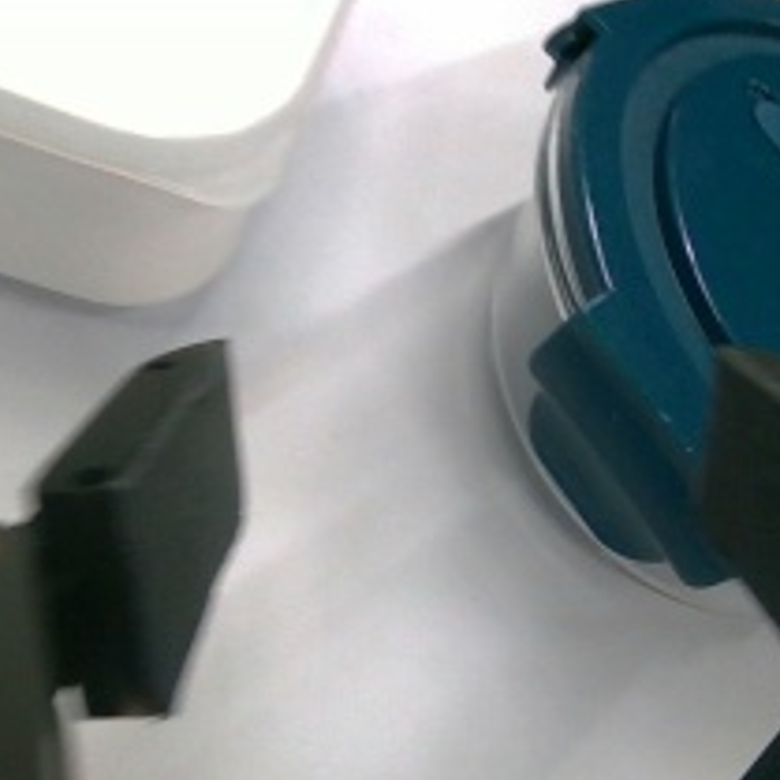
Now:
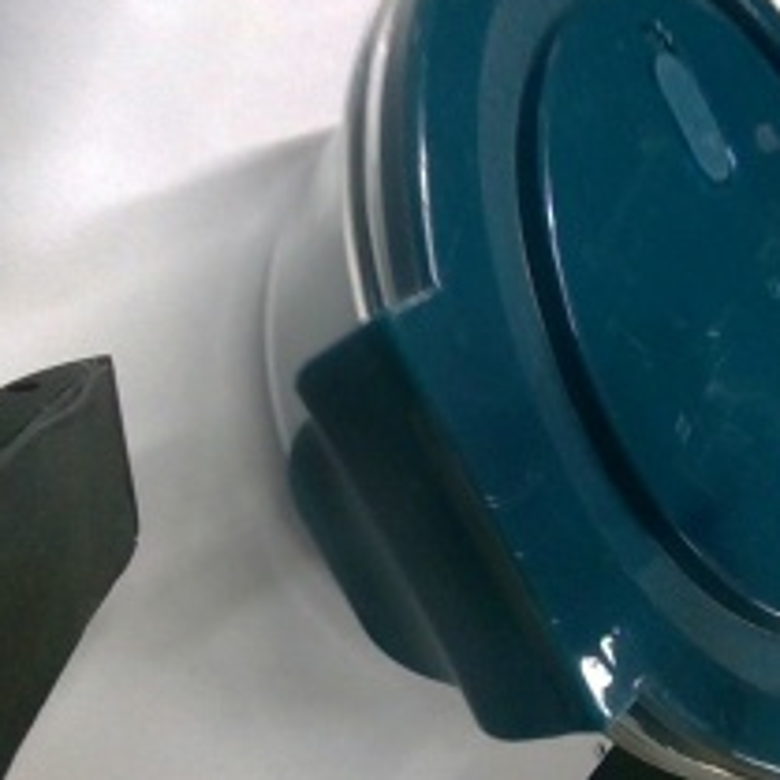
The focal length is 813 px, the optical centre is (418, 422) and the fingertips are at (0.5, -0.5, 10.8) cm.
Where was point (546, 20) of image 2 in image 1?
[664, 103]
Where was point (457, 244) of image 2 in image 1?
[620, 262]
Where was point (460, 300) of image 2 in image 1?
[627, 297]
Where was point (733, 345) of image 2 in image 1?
out of view
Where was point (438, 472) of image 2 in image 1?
[634, 406]
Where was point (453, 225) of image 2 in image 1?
[616, 252]
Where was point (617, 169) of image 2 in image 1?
[734, 195]
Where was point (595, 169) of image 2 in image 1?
[716, 198]
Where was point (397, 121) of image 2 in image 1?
[570, 190]
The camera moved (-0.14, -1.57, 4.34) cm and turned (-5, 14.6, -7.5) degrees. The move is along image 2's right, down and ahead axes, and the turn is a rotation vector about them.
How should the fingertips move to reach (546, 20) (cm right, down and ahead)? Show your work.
Match in image 1: (664, 103)
Lens distortion: small
Without the rotation = (664, 103) rotated by (5, -14.6, 7.5) degrees = (498, 58)
Parallax in x = 498 − 546 = -48 px
Pixels from centre = 498 − 418 = 80 px
Depth = (focal length × move right − pixels from centre × move ahead) ÷ parallax = (813 × (-0.14) − 80 × 4.34) ÷ (-48) = (-113.82 − 347.2) ÷ (-48) = -461.02 ÷ (-48) = 9.6 cm
Right of the camera = (x − centre x) × depth ÷ focal length = (546 − 418) × 9.6 ÷ 813 = 1.5 cm
Down from the camera = (y − centre y) × depth ÷ focal length = (20 − 422) × 9.6 ÷ 813 = -4.7 cm
From the fingertips = (right, down, depth) − fingertips = (1.5, -4.7, 9.6) − (0.5, -0.5, 10.8) = (1.0, -4.2, -1.2) cm
Between the fingers? no
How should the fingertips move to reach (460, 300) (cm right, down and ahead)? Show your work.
Match in image 1: (627, 297)
Lens distortion: small
Without the rotation = (627, 297) rotated by (5, -14.6, 7.5) degrees = (436, 243)
Parallax in y = 243 − 300 = -57 px
Pixels from centre = 243 − 422 = -179 px
Depth = (focal length × move down − pixels from centre × move ahead) ÷ parallax = (813 × (-1.57) − (-179) × 4.34) ÷ (-57) = (-1276.41 − (-776.86)) ÷ (-57) = -499.55 ÷ (-57) = 8.8 cm
Right of the camera = (x − centre x) × depth ÷ focal length = (460 − 418) × 8.8 ÷ 813 = 0.5 cm
Down from the camera = (y − centre y) × depth ÷ focal length = (300 − 422) × 8.8 ÷ 813 = -1.3 cm
From the fingertips = (right, down, depth) − fingertips = (0.5, -1.3, 8.8) − (0.5, -0.5, 10.8) = (0.0, -0.8, -2.0) cm
Between the fingers? maybe
